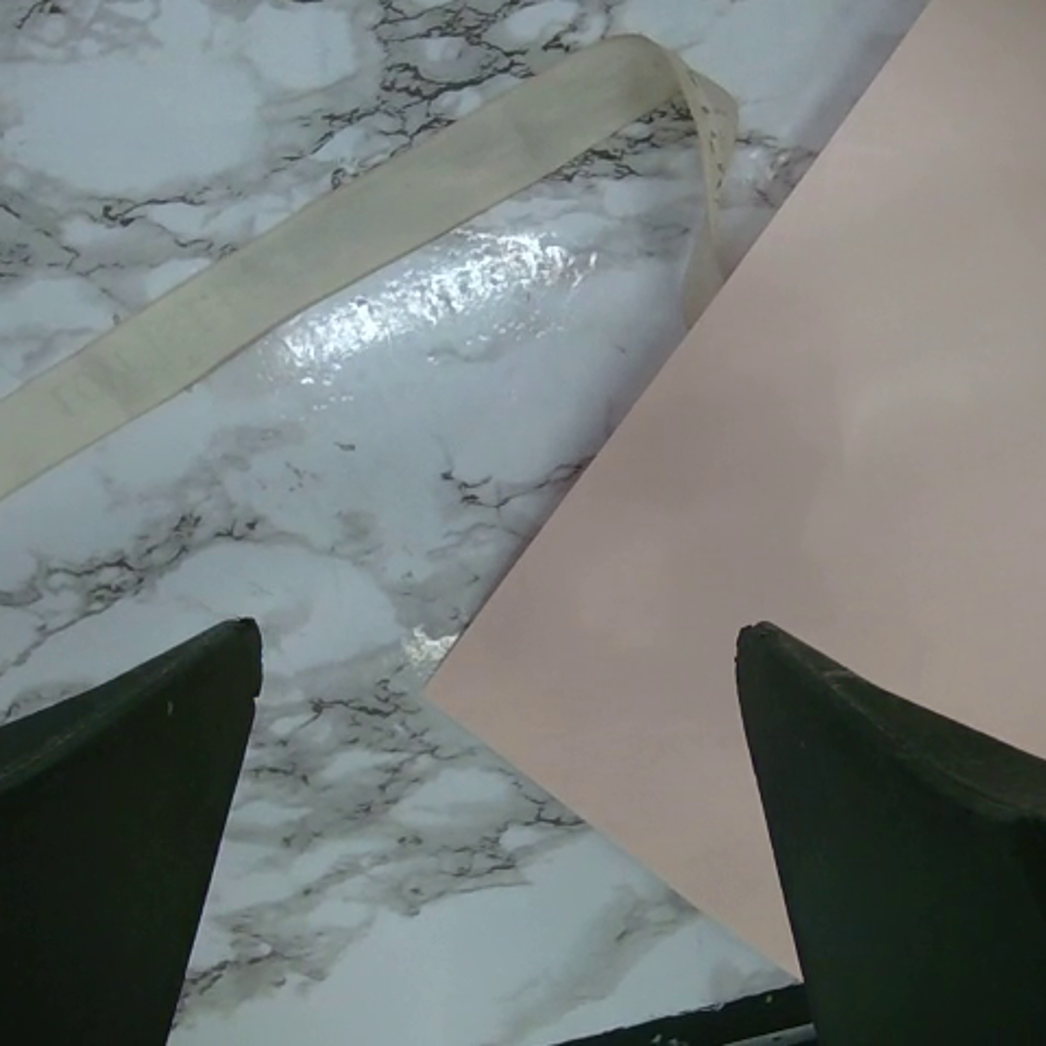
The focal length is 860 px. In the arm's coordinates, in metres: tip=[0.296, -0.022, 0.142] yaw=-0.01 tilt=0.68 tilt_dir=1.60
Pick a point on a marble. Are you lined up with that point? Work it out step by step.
Marble: at (153, 107)
Where the gripper would land if lowered vertically: (524, 516)
Offset right in the picture ≈ -0.107 m
Offset up in the picture ≈ 0.123 m
Picture right, in the arm's axes = (cos(yaw), sin(yaw)) = (cos(-0.01), sin(-0.01)) = (1.000, -0.010)
Picture up, in the arm's axes = (-sin(yaw), cos(yaw)) = (0.010, 1.000)
Move = offset right × picture right + offset up × picture up = -0.107 × (1.000, -0.010) + 0.123 × (0.010, 1.000) = (-0.106, 0.124) m
Goal = tip + move = (0.296, -0.022) + (-0.106, 0.124) = (0.190, 0.102) m
Distance to move = √((-0.106)² + 0.124²) = 0.163 m
Lined up (within 0.02 m)? 0.163 ≥ 0.02, so no
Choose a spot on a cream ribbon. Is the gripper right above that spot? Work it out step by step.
Cream ribbon: at (264, 284)
Where the gripper would land if lowered vertically: (524, 516)
Offset right in the picture ≈ -0.078 m
Offset up in the picture ≈ 0.072 m
Picture right, in the arm's axes = (cos(yaw), sin(yaw)) = (cos(-0.01), sin(-0.01)) = (1.000, -0.010)
Picture up, in the arm's axes = (-sin(yaw), cos(yaw)) = (0.010, 1.000)
Move = offset right × picture right + offset up × picture up = -0.078 × (1.000, -0.010) + 0.072 × (0.010, 1.000) = (-0.077, 0.073) m
Goal = tip + move = (0.296, -0.022) + (-0.077, 0.073) = (0.219, 0.051) m
Distance to move = √((-0.077)² + 0.073²) = 0.106 m
Lined up (within 0.02 m)? 0.106 ≥ 0.02, so no
